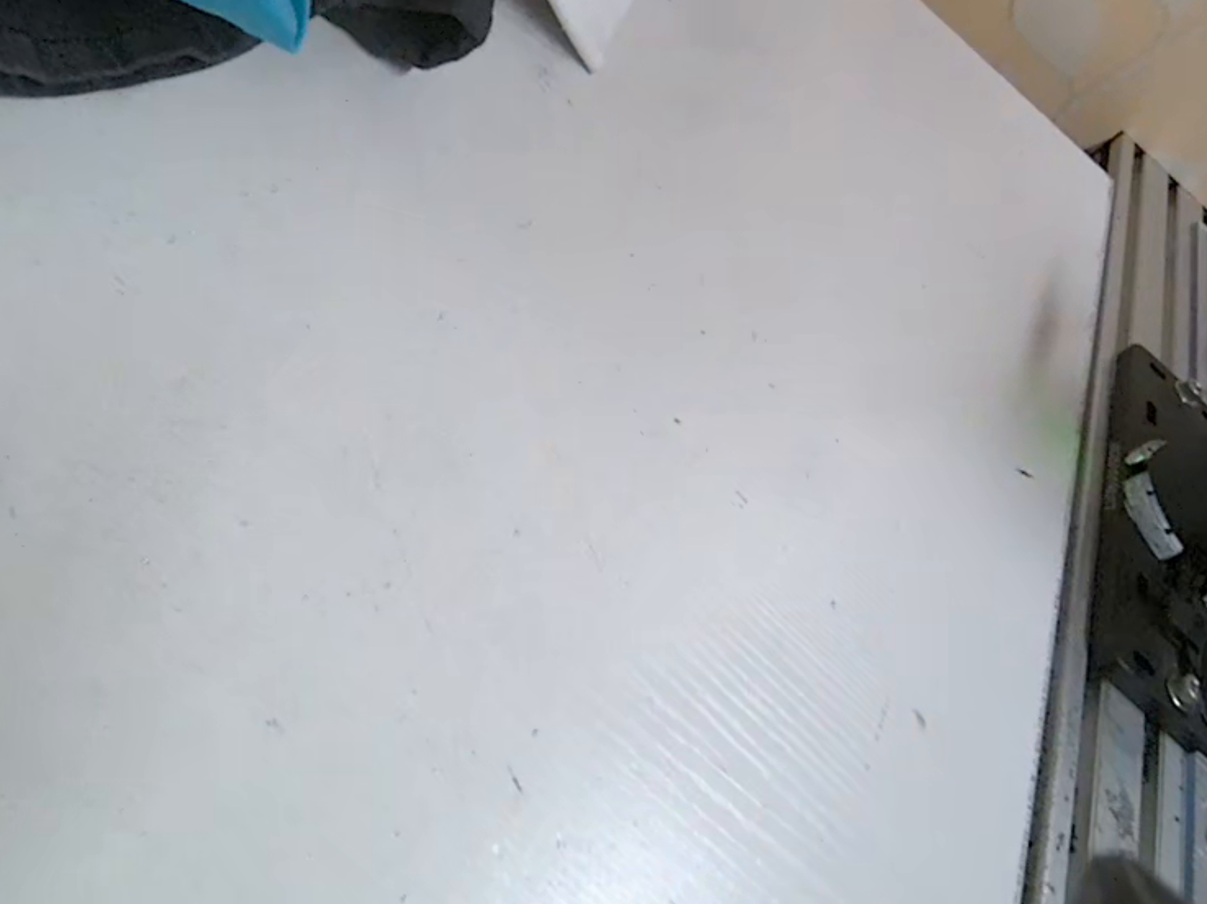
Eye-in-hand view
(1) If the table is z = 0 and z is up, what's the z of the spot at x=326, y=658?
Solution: Measured up from the table, the spot at x=326, y=658 is at 0 millimeters.
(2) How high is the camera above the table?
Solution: The camera is 262 millimeters above the table.
